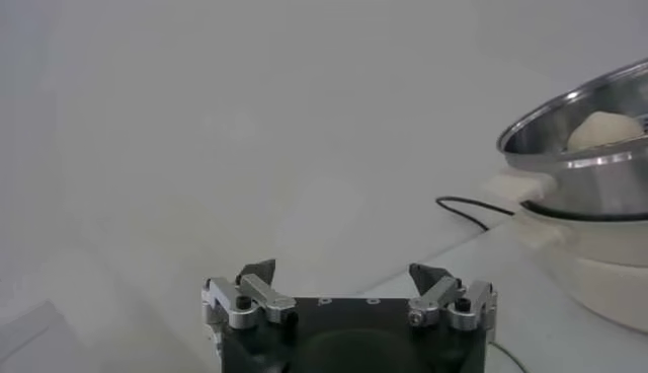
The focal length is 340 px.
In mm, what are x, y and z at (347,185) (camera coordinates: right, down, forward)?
(45, -11, 635)

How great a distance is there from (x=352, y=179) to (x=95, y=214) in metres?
0.463

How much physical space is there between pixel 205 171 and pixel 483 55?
55.2 centimetres

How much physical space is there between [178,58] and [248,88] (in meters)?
0.125

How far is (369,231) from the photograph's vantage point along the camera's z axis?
2.157 ft

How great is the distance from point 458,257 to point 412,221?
0.374 feet

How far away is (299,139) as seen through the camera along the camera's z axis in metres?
0.609

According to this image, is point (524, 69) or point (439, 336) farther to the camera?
point (524, 69)

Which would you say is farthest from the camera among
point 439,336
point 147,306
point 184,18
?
point 147,306

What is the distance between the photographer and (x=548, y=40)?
0.614 meters

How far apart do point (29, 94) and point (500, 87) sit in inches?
32.25

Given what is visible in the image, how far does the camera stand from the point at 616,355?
0.335 m

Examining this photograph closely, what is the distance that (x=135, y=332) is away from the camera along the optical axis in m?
0.624

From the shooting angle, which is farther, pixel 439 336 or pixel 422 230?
pixel 422 230

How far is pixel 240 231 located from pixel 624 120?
1.939 feet

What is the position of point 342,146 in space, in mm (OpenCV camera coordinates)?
(34, -84, 620)

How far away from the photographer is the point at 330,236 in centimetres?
65.0

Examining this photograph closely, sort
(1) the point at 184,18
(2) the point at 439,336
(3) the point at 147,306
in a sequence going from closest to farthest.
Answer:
(2) the point at 439,336
(1) the point at 184,18
(3) the point at 147,306

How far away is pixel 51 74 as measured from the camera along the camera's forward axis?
0.540 metres

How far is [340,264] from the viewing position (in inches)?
26.12

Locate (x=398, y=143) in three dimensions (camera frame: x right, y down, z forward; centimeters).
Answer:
(14.0, -9.1, 63.1)

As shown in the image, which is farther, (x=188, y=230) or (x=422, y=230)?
(x=422, y=230)

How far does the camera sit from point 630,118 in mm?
414
